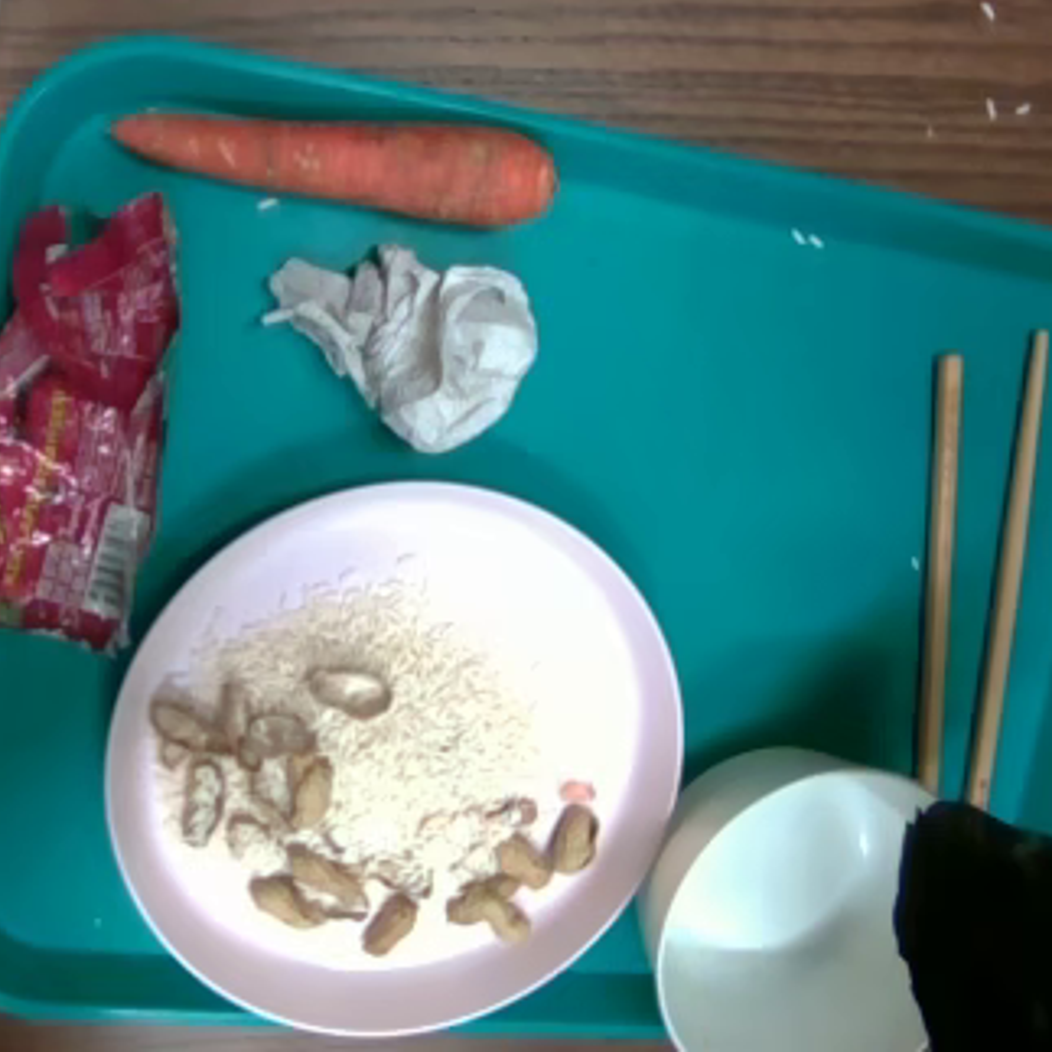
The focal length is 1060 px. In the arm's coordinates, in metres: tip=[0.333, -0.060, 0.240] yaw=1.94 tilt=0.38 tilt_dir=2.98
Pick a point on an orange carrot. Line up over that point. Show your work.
Orange carrot: pixel (457, 174)
Where the gripper would land: (241, 478)
Offset right in the image ~ 0.061 m
Offset up in the image ~ 0.092 m
Image right, in the arm's axes = (cos(yaw), sin(yaw)) = (cos(1.94), sin(1.94)) = (-0.361, 0.933)
Image up, in the arm's axes = (-sin(yaw), cos(yaw)) = (-0.933, -0.361)
Move = offset right * image right + offset up * image up = 0.061 * (-0.361, 0.933) + 0.092 * (-0.933, -0.361) = (-0.108, 0.024) m
New position = tip + move = (0.333, -0.060) + (-0.108, 0.024) = (0.225, -0.036) m
Distance to move = sqrt((-0.108)**2 + 0.024**2) = 0.111 m
Already lined up (within 0.02 m)? 0.111 >= 0.02, so no
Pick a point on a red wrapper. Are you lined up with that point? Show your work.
Red wrapper: pixel (47, 480)
Where the gripper would land: (241, 478)
Offset right in the image ~ -0.056 m
Offset up in the image ~ 0.003 m
Image right, in the arm's axes = (cos(yaw), sin(yaw)) = (cos(1.94), sin(1.94)) = (-0.361, 0.933)
Image up, in the arm's axes = (-sin(yaw), cos(yaw)) = (-0.933, -0.361)
Move = offset right * image right + offset up * image up = -0.056 * (-0.361, 0.933) + 0.003 * (-0.933, -0.361) = (0.017, -0.053) m
New position = tip + move = (0.333, -0.060) + (0.017, -0.053) = (0.350, -0.113) m
Distance to move = sqrt(0.017**2 + (-0.053)**2) = 0.056 m
Lined up (within 0.02 m)? 0.056 >= 0.02, so no
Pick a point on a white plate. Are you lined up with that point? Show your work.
White plate: pixel (516, 578)
Where the gripper would land: (241, 478)
Offset right in the image ~ 0.088 m
Offset up in the image ~ -0.033 m
Image right, in the arm's axes = (cos(yaw), sin(yaw)) = (cos(1.94), sin(1.94)) = (-0.361, 0.933)
Image up, in the arm's axes = (-sin(yaw), cos(yaw)) = (-0.933, -0.361)
Move = offset right * image right + offset up * image up = 0.088 * (-0.361, 0.933) + (-0.033) * (-0.933, -0.361) = (-0.001, 0.094) m
New position = tip + move = (0.333, -0.060) + (-0.001, 0.094) = (0.332, 0.034) m
Distance to move = sqrt((-0.001)**2 + 0.094**2) = 0.094 m
Lined up (within 0.02 m)? 0.094 >= 0.02, so no
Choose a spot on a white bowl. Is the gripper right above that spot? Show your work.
White bowl: pixel (770, 890)
Where the gripper would land: (241, 478)
Offset right in the image ~ 0.190 m
Offset up in the image ~ -0.156 m
Image right, in the arm's axes = (cos(yaw), sin(yaw)) = (cos(1.94), sin(1.94)) = (-0.361, 0.933)
Image up, in the arm's axes = (-sin(yaw), cos(yaw)) = (-0.933, -0.361)
Move = offset right * image right + offset up * image up = 0.190 * (-0.361, 0.933) + (-0.156) * (-0.933, -0.361) = (0.077, 0.234) m
New position = tip + move = (0.333, -0.060) + (0.077, 0.234) = (0.410, 0.174) m
Distance to move = sqrt(0.077**2 + 0.234**2) = 0.246 m
Lined up (within 0.02 m)? 0.246 >= 0.02, so no
